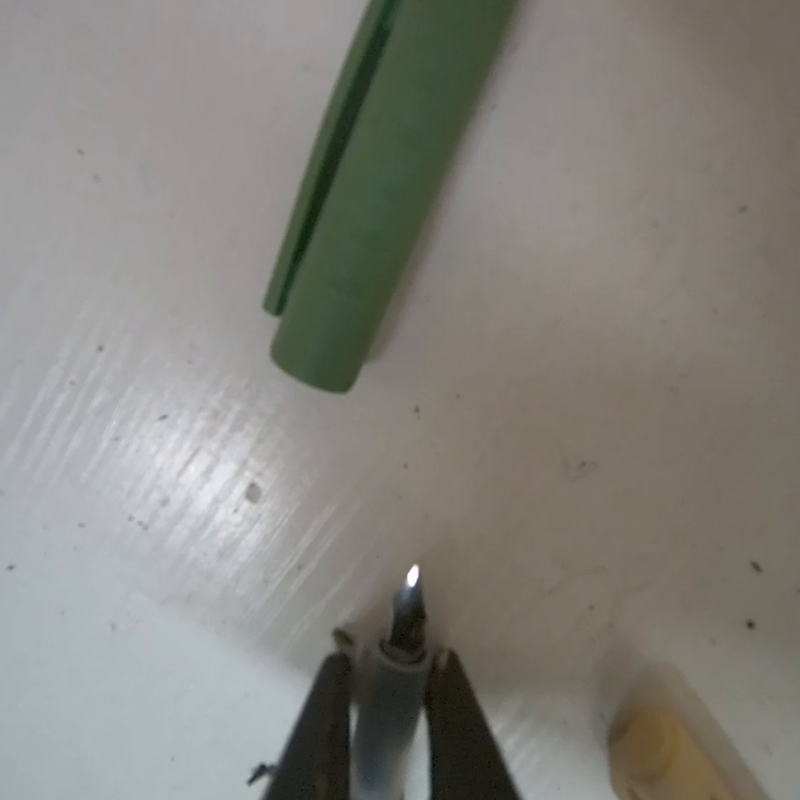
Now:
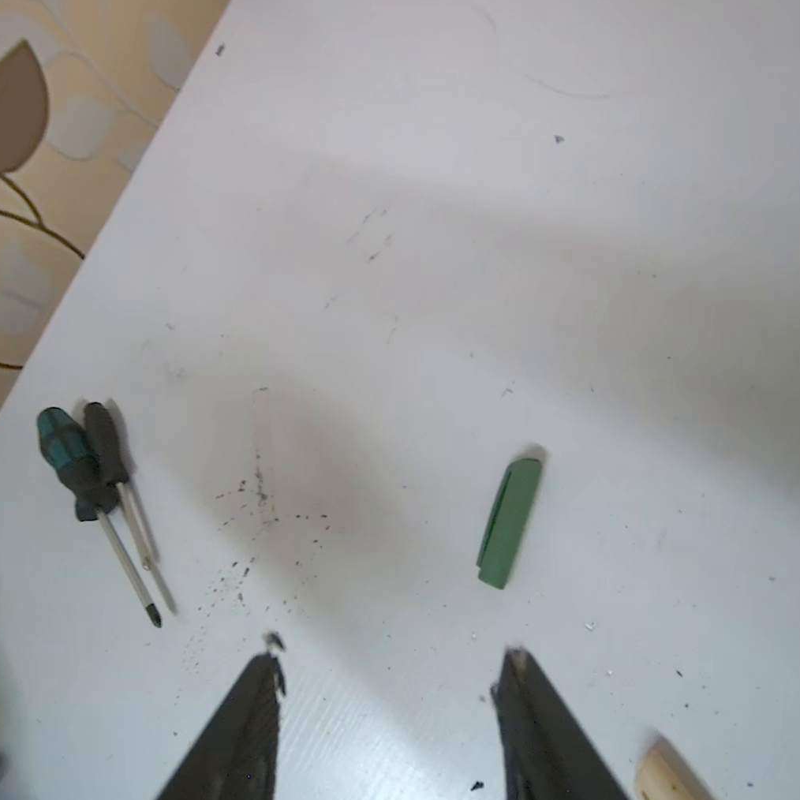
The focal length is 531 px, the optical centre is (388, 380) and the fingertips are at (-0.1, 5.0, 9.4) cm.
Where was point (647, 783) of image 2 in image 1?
[660, 794]
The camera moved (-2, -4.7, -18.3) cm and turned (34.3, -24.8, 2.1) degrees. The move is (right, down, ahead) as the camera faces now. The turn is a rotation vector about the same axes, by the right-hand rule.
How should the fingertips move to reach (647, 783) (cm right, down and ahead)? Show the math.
Same point in image 1: (660, 794)
Lens distortion: small
Without the rotation = (660, 794) rotated by (-34.3, 24.8, -2.1) degrees = (4203, 5637)
Parallax in y = 5637 - 783 = 4854 px
Pixels from centre = 5637 - 380 = 5257 px
Depth = (focal length * move down - pixels from centre * move ahead) / parallax = (531 * (-4.7) - 5257 * (-18.3)) / 4854 = (-2495.7 - (-96203.1)) / 4854 = 93707.4 / 4854 = 19.3 cm
Right of the camera ≈ 9.4 cm
Down from the camera ≈ 13.8 cm
Offset = (right, down, depth) - fingertips = (9.4, 13.8, 19.3) - (-0.1, 5.0, 9.4) = (9.5, 8.8, 9.9) cm
Would the fingertips close on that exact spot? no
